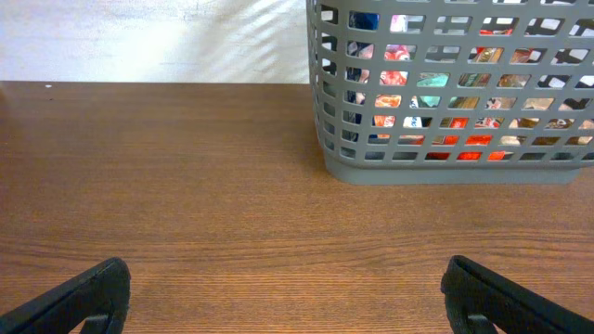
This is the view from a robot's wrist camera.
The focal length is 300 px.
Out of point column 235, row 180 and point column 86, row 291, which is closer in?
point column 86, row 291

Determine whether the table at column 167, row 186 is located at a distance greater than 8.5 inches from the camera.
yes

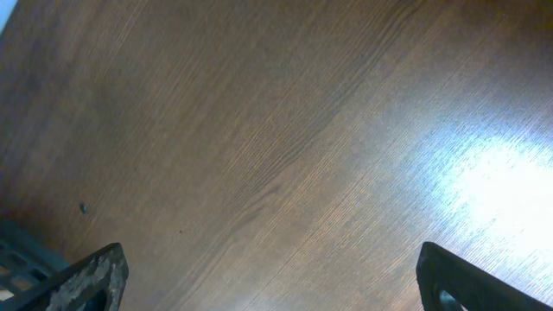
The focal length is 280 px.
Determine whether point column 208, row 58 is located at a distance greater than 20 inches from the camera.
no

